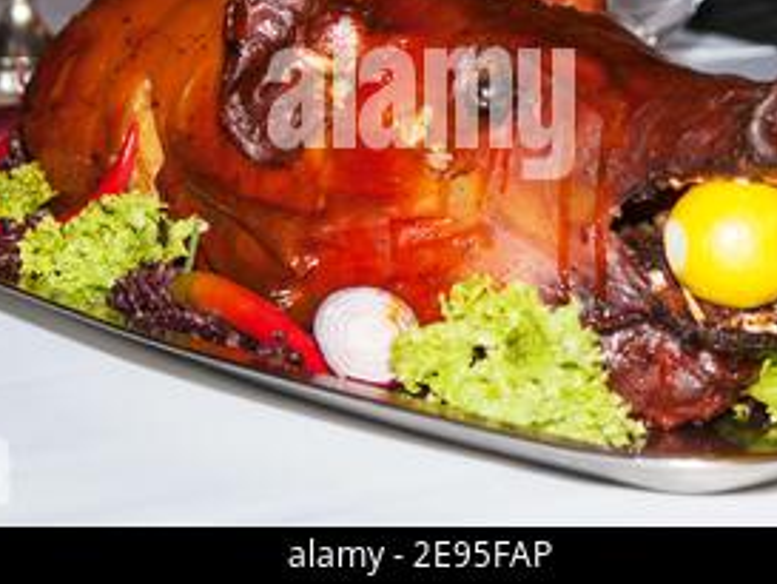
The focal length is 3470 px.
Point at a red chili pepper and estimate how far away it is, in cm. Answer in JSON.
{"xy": [249, 314], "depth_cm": 159.0}
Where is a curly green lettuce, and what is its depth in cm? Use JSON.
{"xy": [516, 366], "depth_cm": 148.8}
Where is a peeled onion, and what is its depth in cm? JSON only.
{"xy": [362, 331], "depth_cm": 154.0}
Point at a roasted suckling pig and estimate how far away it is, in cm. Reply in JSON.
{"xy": [428, 186], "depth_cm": 154.9}
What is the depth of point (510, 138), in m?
1.538
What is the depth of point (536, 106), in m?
1.532
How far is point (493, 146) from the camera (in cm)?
154.2
